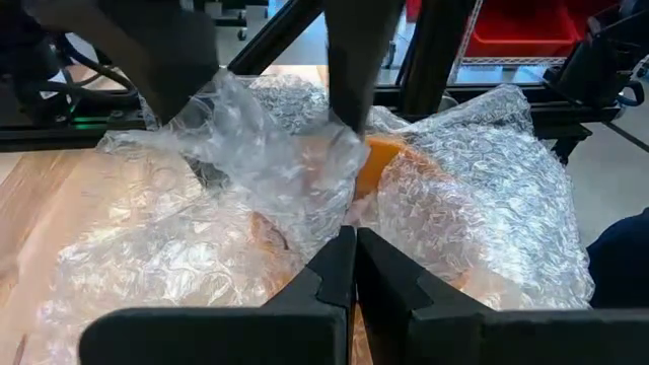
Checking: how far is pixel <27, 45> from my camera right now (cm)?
24.8

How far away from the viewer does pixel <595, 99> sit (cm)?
36.5

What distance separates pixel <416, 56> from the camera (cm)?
28.3

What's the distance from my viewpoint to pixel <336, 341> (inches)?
1.4

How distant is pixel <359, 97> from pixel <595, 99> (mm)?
393

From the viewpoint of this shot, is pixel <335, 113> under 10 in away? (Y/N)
Y

